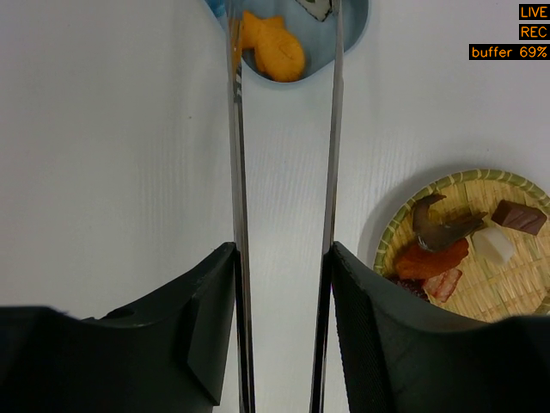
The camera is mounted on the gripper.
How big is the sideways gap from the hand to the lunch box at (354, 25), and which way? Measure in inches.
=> Right: 2.2 in.
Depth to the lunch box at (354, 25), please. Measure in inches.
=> Roughly 10.4 in.
